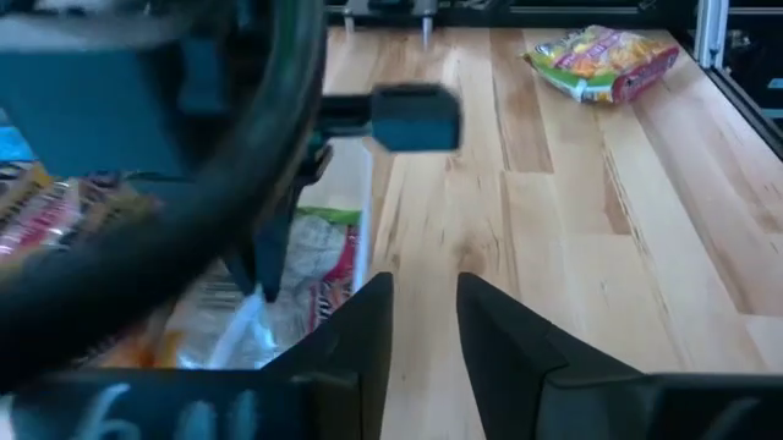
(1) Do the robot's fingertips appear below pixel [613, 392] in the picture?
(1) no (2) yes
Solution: (1)
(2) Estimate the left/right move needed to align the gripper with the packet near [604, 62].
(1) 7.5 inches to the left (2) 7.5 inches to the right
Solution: (2)
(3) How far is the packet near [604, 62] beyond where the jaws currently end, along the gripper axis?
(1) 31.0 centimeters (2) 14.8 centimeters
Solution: (1)
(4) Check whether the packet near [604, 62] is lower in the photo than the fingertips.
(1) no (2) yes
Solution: (1)
